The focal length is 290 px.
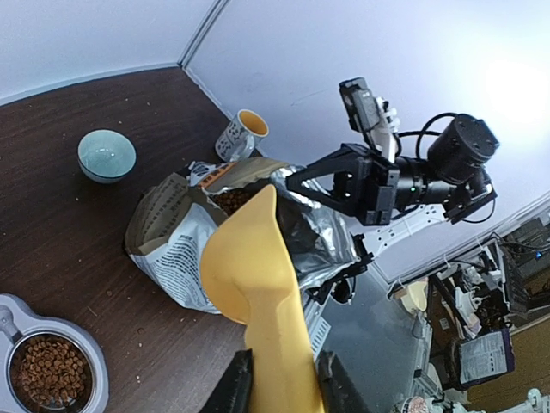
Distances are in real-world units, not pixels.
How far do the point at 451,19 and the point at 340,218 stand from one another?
0.603 meters

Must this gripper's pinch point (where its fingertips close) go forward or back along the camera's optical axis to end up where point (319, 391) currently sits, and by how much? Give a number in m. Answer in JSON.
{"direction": "back", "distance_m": 0.017}

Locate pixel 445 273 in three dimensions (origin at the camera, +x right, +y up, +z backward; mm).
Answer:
(770, -276, -1204)

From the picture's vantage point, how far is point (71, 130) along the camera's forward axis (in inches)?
18.19

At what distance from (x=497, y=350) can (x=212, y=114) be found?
163.2 centimetres

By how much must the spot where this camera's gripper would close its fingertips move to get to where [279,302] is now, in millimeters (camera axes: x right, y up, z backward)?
(-2, 20, -14)

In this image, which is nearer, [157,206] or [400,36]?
[157,206]

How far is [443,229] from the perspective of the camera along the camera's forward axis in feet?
2.434

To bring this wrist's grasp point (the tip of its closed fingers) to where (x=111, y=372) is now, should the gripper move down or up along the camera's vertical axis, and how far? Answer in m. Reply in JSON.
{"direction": "down", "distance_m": 0.172}

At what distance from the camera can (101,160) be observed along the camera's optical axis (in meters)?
0.453

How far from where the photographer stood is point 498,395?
1.763 metres

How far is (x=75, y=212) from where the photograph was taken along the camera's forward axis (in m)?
0.404

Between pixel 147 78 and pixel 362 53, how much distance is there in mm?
578

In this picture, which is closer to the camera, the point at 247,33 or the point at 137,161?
the point at 137,161

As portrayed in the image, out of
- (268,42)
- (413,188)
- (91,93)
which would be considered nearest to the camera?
(413,188)

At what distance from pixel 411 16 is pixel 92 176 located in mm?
762

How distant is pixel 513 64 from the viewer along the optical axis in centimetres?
47.5

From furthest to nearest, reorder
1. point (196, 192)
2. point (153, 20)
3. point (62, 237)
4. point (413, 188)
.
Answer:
1. point (153, 20)
2. point (62, 237)
3. point (413, 188)
4. point (196, 192)

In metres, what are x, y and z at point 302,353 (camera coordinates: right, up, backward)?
(0.006, -0.044, -0.086)

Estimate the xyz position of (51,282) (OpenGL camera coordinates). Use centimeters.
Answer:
(-34.4, -10.0, -32.6)

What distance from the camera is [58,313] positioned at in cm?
31.2

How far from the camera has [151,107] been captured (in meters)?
0.638

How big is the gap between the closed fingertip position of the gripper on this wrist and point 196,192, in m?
0.214

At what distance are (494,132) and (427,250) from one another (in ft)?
1.301

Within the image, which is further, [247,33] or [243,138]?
[247,33]

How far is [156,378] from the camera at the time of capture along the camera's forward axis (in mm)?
361

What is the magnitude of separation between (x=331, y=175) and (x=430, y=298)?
1.033 m
